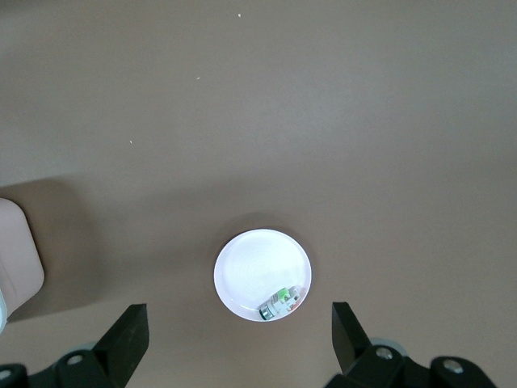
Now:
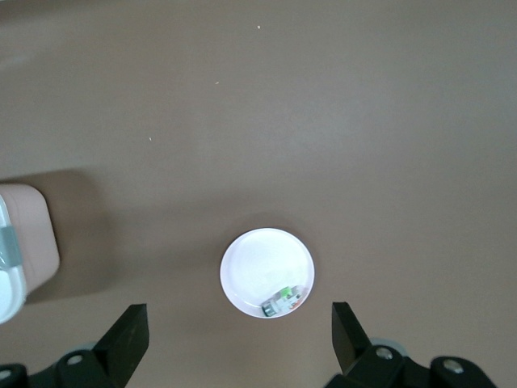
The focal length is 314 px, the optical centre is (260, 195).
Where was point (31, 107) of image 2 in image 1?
out of view
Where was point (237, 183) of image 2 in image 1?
[226, 183]
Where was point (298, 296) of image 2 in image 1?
[296, 297]
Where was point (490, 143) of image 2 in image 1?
[489, 127]
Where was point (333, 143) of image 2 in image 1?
[324, 136]
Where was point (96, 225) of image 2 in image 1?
[80, 235]
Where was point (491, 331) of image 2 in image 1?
[495, 320]
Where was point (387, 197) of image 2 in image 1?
[383, 190]
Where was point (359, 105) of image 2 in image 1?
[350, 94]
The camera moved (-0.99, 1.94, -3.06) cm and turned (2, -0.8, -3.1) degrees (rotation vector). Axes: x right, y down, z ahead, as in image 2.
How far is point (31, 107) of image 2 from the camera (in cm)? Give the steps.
In image 1: out of view, so can't triangulate
Estimated depth ≈ 59.7 cm
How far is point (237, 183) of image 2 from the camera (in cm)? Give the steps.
In image 1: (226, 183)
Lens distortion: small
With the camera's turn undone = (226, 183) rotated by (-2, 0.8, 3.1) degrees = (231, 192)
Disparity in y = 192 − 183 = 9 px, too small to triangulate
Estimated depth ≈ 61.3 cm
